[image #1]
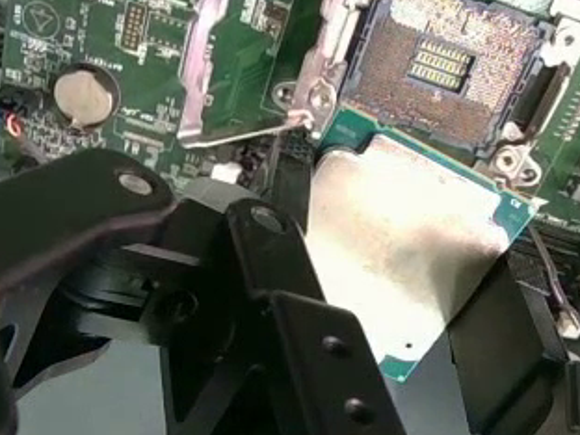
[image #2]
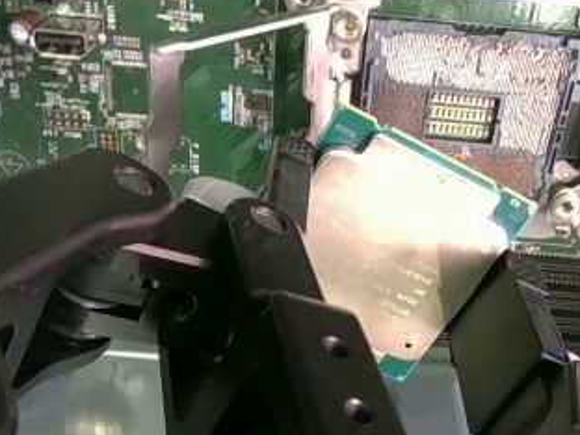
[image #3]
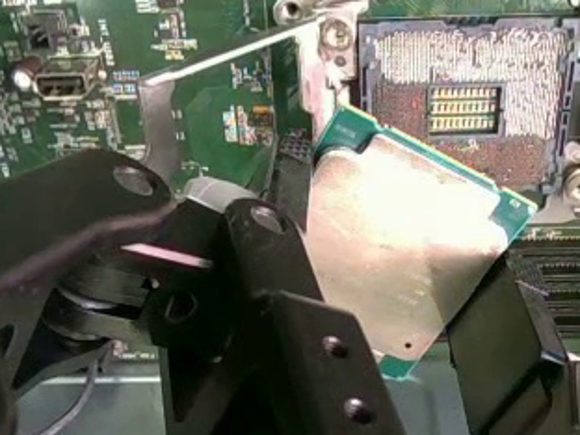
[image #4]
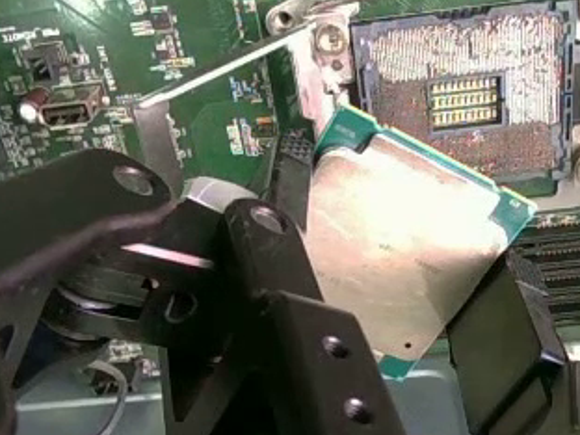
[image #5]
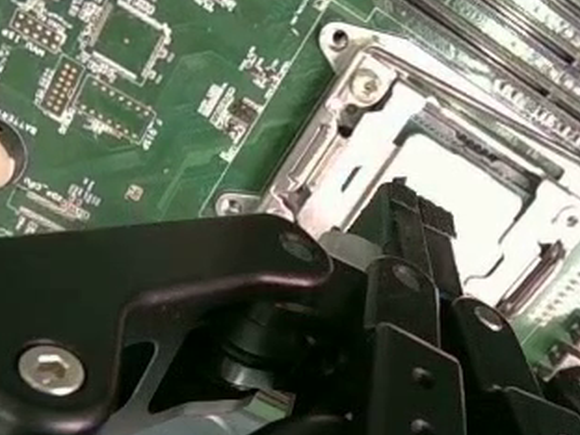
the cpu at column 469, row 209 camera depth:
20 cm
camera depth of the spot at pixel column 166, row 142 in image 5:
21 cm
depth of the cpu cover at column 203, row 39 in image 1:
20 cm
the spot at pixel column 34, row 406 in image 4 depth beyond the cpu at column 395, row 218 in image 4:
12 cm
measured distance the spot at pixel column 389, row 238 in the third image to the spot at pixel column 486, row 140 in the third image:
8 cm
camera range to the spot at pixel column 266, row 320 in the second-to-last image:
10 cm
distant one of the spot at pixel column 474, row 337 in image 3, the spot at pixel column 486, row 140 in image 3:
The spot at pixel column 486, row 140 in image 3
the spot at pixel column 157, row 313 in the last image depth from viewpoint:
9 cm
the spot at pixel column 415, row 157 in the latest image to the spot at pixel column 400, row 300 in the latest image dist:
8 cm
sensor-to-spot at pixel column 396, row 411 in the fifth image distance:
9 cm
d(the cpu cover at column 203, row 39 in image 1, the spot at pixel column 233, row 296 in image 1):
11 cm
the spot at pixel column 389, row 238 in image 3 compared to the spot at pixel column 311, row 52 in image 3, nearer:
The spot at pixel column 389, row 238 in image 3
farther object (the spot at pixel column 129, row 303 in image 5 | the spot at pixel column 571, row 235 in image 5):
The spot at pixel column 571, row 235 in image 5
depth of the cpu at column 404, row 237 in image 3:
15 cm
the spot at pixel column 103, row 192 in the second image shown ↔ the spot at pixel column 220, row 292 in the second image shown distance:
2 cm
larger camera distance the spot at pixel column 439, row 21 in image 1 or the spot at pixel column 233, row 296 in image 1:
The spot at pixel column 439, row 21 in image 1
